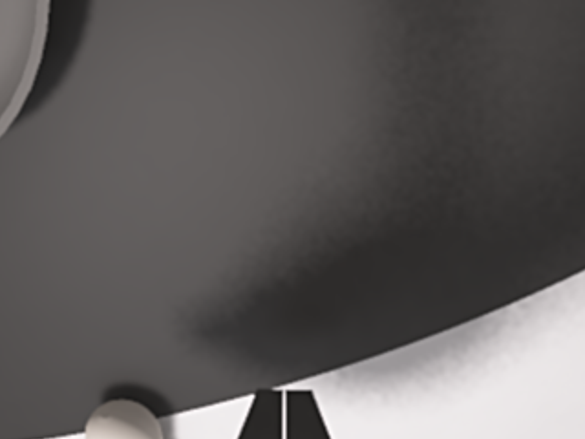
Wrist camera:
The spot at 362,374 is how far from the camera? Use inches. 5.9
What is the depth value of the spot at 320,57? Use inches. 4.0
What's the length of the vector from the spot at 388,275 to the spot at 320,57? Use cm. 6.6
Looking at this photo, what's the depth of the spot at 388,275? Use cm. 13.0
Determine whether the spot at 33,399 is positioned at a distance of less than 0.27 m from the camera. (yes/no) Yes
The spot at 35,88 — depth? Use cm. 10.1
